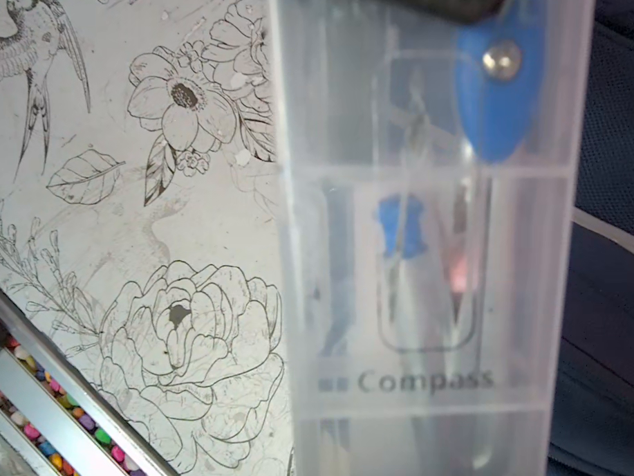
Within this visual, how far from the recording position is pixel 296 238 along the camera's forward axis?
2.55 inches

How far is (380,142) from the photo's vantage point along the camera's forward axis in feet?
0.197

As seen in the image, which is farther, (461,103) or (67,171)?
(67,171)

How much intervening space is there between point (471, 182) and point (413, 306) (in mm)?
18

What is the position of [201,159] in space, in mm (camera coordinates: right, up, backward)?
(-80, 54, -373)

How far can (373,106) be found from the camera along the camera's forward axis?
5.9 centimetres

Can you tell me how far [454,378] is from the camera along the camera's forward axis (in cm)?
6.6

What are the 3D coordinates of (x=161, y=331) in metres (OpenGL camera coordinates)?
(-0.104, -0.062, -0.357)

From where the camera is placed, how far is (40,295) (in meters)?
0.385

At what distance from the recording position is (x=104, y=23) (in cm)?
41.4

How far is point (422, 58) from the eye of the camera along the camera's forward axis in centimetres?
5.7

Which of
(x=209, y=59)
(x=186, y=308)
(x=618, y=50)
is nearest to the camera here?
(x=618, y=50)

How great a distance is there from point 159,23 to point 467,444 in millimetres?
406

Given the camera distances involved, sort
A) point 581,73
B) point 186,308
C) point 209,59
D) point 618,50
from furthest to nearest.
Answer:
1. point 209,59
2. point 186,308
3. point 618,50
4. point 581,73

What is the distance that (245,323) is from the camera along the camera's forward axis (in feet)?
1.123

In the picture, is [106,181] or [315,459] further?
[106,181]

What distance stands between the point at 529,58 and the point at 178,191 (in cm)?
34.1

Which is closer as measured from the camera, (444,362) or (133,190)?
(444,362)

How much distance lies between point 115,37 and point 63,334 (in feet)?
0.702

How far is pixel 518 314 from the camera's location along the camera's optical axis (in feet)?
0.206

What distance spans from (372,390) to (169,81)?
1.204ft

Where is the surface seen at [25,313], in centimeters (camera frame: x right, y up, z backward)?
(-20.1, -5.2, -38.5)

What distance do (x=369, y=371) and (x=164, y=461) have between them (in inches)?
12.56
